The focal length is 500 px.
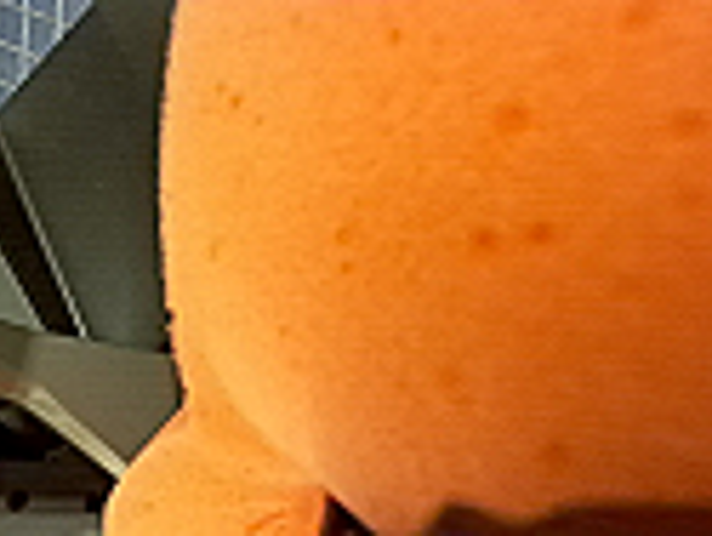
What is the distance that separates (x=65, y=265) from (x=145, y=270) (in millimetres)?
91

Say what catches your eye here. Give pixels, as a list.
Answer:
- sponge (475, 242)

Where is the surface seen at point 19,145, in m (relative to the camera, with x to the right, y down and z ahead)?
(-0.283, -0.104, 0.389)

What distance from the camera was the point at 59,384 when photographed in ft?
0.693

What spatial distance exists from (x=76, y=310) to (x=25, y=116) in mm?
166

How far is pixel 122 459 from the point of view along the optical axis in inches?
8.60

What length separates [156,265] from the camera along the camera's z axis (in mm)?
359

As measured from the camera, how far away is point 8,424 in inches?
8.08

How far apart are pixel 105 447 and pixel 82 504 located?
1.09 inches

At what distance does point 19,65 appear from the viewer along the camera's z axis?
629mm

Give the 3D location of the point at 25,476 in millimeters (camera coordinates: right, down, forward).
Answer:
(-142, 90, 198)

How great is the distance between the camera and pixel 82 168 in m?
0.369

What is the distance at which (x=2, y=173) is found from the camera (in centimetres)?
39.1

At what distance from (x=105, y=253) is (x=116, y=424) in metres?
0.196

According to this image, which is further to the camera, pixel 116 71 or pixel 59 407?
pixel 116 71

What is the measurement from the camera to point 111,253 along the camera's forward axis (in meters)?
0.375

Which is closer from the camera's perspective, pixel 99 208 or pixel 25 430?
pixel 25 430

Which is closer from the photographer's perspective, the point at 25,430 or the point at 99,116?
the point at 25,430
